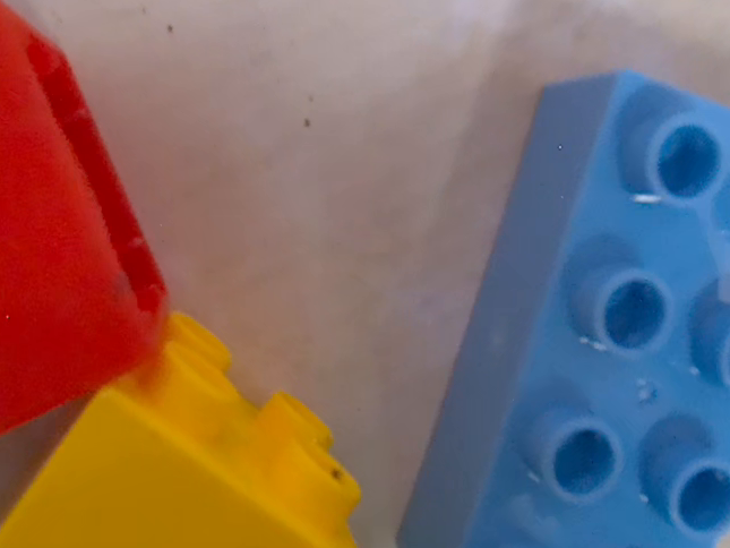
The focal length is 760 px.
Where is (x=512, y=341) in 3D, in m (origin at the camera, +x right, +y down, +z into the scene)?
(0.017, 0.008, 0.094)

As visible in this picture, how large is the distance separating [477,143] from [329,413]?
0.040 m

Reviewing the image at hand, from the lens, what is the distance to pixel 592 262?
3.57 inches

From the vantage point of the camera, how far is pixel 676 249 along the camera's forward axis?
0.092 meters

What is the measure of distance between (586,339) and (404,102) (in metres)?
0.036

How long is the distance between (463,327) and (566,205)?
0.078 feet

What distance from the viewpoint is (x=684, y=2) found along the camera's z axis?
10.8cm

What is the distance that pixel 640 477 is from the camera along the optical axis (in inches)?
3.73

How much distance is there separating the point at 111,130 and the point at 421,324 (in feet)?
0.155

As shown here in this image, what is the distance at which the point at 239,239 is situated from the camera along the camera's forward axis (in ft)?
0.321

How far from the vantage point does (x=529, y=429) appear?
0.092 meters

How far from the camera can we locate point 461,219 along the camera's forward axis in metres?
0.105

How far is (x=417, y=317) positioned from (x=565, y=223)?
2.4 centimetres

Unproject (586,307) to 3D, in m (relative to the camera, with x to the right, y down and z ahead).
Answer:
(0.024, 0.004, 0.089)

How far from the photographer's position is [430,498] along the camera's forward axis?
10.1 cm

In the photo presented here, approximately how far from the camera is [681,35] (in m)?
0.109

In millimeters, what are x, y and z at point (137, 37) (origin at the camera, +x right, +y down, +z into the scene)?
(-28, -27, 91)
